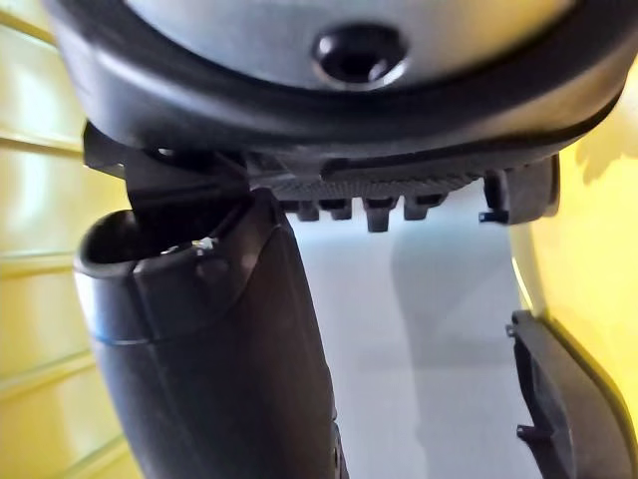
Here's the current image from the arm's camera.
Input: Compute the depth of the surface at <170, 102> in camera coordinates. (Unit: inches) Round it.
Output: 2 in.
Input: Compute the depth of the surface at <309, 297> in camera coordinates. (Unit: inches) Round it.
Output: 3 in.
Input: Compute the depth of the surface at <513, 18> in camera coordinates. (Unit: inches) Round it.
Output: 2 in.
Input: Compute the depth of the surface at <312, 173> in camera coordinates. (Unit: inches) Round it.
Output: 3 in.
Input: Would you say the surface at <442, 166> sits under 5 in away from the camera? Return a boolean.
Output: True
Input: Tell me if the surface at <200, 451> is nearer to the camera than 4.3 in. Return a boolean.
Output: True
